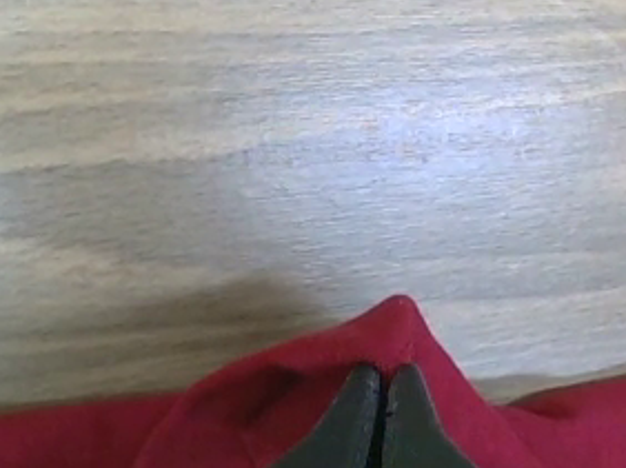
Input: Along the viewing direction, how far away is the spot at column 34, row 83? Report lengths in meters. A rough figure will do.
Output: The depth of the spot at column 34, row 83 is 0.18 m.
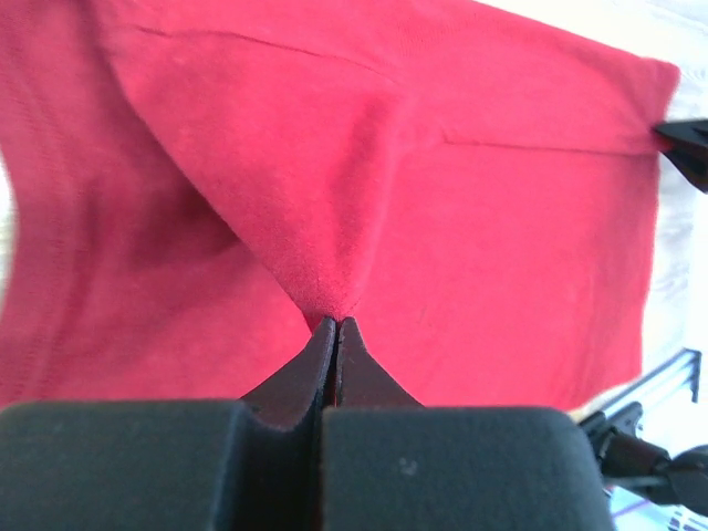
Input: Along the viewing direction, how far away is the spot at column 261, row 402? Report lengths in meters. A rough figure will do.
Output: The depth of the spot at column 261, row 402 is 0.08 m.
